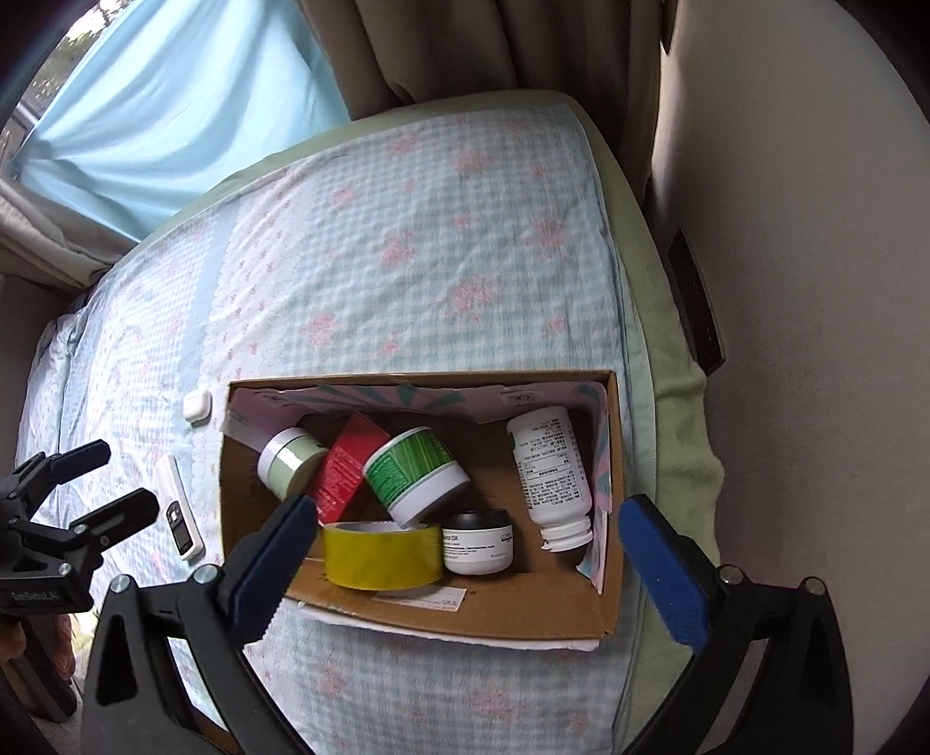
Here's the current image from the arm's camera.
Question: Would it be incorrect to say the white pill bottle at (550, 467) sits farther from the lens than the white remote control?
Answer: yes

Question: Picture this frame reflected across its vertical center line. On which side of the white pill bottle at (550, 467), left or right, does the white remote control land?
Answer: right

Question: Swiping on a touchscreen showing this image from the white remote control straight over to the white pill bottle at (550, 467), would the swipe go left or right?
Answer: right

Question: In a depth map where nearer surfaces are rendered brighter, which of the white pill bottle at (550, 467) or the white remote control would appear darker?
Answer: the white remote control

